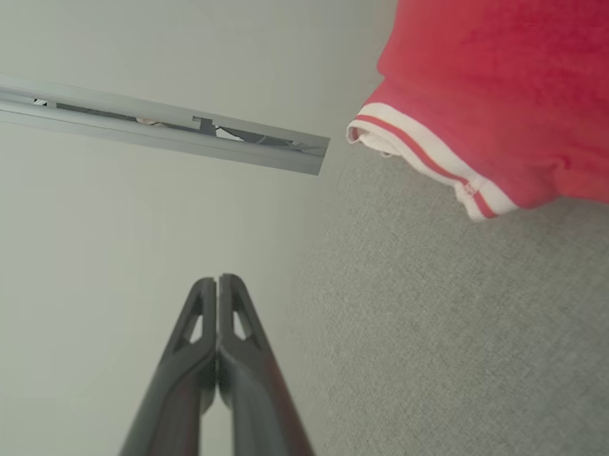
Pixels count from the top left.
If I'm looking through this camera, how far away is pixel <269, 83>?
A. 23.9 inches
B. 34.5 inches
A

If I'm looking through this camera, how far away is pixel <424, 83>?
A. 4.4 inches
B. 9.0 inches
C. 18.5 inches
B

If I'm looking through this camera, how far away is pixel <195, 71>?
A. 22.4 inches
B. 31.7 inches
A

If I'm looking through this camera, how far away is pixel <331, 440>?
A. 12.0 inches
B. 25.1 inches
A

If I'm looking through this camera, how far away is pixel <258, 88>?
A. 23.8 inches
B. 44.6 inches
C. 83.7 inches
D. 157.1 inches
A

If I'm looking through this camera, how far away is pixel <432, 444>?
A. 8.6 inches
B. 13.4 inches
A

